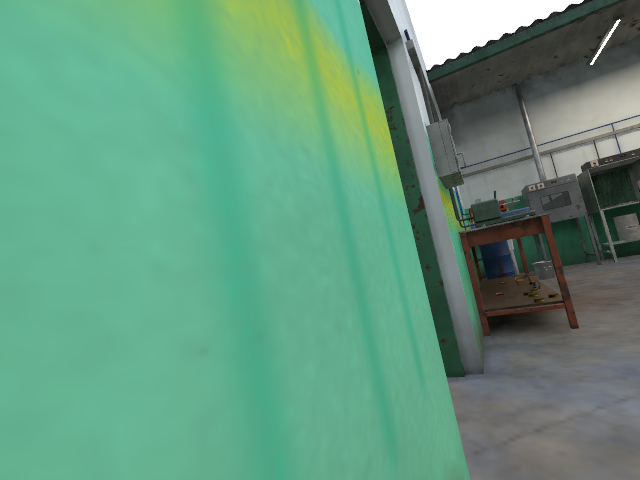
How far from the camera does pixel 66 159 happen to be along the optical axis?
141 millimetres

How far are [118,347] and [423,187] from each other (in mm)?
2021

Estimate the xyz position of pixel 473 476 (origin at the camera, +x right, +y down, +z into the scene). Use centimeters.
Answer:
(49.7, 76.6, 104.7)

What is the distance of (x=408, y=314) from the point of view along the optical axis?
611 millimetres

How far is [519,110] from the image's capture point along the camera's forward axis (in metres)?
6.262

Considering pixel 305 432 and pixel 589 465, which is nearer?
pixel 305 432

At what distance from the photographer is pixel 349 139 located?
1.726 ft

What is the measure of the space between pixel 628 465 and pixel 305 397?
4.234ft

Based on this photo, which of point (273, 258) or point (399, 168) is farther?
point (399, 168)

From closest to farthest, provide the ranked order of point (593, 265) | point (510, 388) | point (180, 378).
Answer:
point (180, 378)
point (510, 388)
point (593, 265)

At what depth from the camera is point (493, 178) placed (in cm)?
645.4

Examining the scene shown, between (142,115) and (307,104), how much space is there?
254 mm

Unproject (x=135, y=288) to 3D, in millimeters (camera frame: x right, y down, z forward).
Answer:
(-89, 23, 155)

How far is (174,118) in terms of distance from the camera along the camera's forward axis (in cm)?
20.1

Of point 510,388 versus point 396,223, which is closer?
point 396,223

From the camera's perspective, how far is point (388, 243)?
598mm

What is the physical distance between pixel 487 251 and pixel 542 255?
2188 millimetres

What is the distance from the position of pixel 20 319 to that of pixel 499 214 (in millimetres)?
2873

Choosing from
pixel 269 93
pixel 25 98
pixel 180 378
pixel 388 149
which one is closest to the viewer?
pixel 25 98

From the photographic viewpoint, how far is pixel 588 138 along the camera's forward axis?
18.861 ft

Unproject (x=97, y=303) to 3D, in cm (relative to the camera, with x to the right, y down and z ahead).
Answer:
(-9.6, 2.7, 13.9)

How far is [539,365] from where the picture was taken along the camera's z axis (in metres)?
1.803

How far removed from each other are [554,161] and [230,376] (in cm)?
746.1
